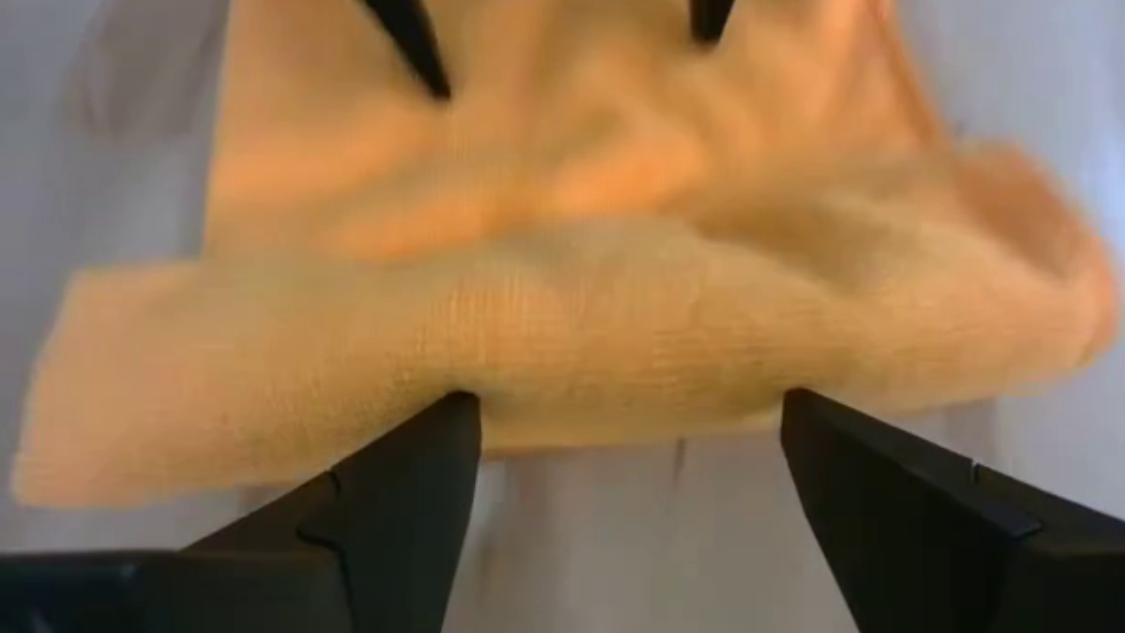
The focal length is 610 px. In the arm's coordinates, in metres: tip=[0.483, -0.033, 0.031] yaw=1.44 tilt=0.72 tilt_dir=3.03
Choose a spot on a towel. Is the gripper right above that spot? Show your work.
Towel: pixel (749, 175)
Where the gripper would land: (649, 425)
Gap right in the picture: about 0.029 m
Gap up in the picture: about 0.069 m
Picture right, in the arm's axes = (cos(yaw), sin(yaw)) = (cos(1.44), sin(1.44)) = (0.130, 0.991)
Picture up, in the arm's axes = (-sin(yaw), cos(yaw)) = (-0.991, 0.130)
Move = gap right * picture right + gap up * picture up = 0.029 * (0.130, 0.991) + 0.069 * (-0.991, 0.130) = (-0.065, 0.038) m
Goal = tip + move = (0.483, -0.033) + (-0.065, 0.038) = (0.418, 0.005) m
Distance to move = sqrt((-0.065)^2 + 0.038^2) = 0.075 m
Lined up (within 0.02 m)? 0.075 >= 0.02, so no
